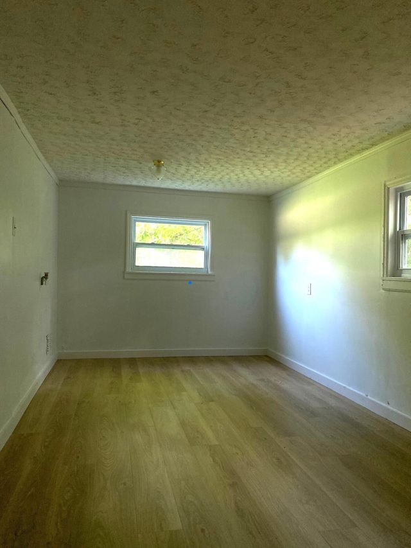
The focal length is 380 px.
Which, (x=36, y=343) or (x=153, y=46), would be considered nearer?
(x=153, y=46)

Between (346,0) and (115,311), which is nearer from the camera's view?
(346,0)

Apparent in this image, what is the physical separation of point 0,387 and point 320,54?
2.75 meters

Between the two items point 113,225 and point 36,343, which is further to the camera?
point 113,225

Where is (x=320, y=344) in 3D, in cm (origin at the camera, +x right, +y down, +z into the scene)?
(128, 79, 424)

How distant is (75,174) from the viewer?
463cm

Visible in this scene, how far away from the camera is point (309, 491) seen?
6.82 feet

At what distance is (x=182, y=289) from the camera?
5375 mm

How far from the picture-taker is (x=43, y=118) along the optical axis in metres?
2.91

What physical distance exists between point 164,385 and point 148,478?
5.88 ft

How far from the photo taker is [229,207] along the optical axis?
557 cm

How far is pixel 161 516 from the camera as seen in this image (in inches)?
72.7

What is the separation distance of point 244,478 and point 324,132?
8.47 feet

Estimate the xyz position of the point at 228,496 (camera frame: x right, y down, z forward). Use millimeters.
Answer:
(125, 1187, 2025)

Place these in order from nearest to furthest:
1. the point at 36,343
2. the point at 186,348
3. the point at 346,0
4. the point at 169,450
the point at 346,0
the point at 169,450
the point at 36,343
the point at 186,348

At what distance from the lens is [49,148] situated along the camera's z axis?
11.9ft

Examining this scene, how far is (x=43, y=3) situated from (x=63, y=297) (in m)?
3.84

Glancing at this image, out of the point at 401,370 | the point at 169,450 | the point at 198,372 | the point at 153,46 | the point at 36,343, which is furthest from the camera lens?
the point at 198,372

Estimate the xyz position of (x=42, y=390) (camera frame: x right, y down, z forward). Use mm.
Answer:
(-1585, 1134, 3688)

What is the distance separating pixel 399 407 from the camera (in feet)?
10.0

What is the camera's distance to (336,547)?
1652mm

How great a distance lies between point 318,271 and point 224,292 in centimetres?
160

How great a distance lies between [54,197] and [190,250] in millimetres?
1928
